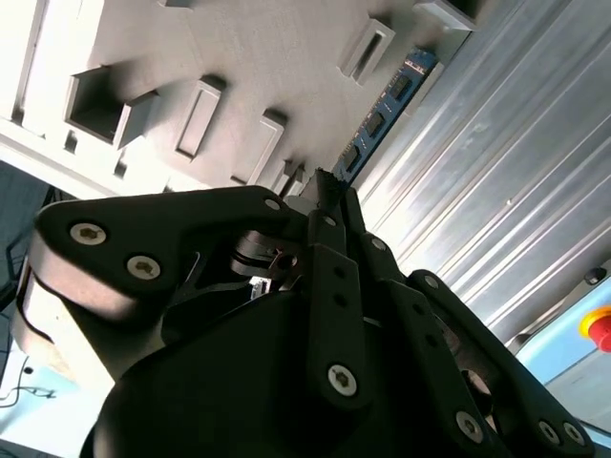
Which is nearer to the camera, would you say: the spot at pixel 173,211 or the spot at pixel 156,291? Tell me briefly.
Answer: The spot at pixel 156,291, it seems.
Which is nearer to the camera, would you say: the spot at pixel 340,235 or the spot at pixel 132,206? Tell me briefly.
Answer: The spot at pixel 132,206, it seems.
Which is nearer to the camera, would you say: the spot at pixel 444,201 or the spot at pixel 78,279? Tell me briefly.
Answer: The spot at pixel 78,279, it seems.
I want to know how far the spot at pixel 409,336 is from the camera. (in inches) Tell me briefly.
Answer: Somewhere near 3.4 inches.
What's the straight distance from the spot at pixel 444,201 over to the spot at pixel 173,211? (in inches) Answer in a sentence.
Answer: The distance is about 10.0 inches.
